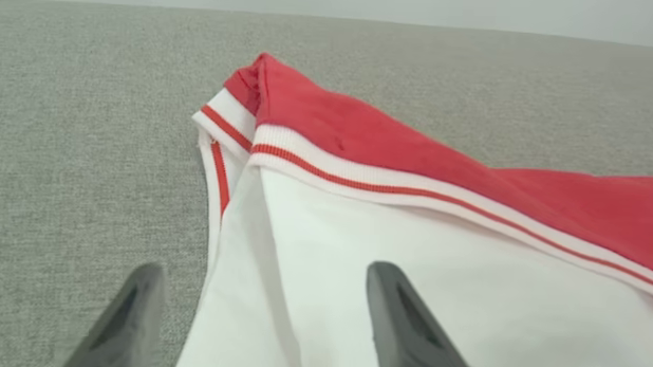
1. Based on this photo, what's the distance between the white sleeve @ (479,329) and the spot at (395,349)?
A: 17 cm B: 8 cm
B
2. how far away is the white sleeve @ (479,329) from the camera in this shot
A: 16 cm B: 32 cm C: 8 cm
A
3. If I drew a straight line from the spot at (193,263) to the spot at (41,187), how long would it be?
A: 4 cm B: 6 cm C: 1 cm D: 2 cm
B
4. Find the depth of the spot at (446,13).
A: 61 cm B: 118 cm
A
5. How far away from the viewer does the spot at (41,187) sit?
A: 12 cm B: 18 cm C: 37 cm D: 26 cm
B
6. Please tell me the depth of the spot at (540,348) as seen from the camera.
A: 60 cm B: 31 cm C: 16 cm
C
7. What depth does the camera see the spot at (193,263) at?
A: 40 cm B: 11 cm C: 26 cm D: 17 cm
D
